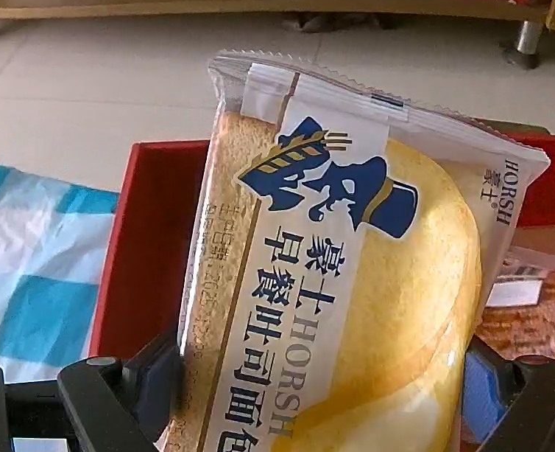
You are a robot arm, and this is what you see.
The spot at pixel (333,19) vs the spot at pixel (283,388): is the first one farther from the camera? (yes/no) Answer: Yes
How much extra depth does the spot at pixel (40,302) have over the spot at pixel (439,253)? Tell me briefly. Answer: The spot at pixel (40,302) sits 16.5 cm further back.
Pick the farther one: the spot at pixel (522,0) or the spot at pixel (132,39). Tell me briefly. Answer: The spot at pixel (132,39) is deeper.
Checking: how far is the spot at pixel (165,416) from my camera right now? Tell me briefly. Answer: The spot at pixel (165,416) sits about 11.9 cm away.
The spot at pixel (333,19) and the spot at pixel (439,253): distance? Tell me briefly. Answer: approx 86.3 cm
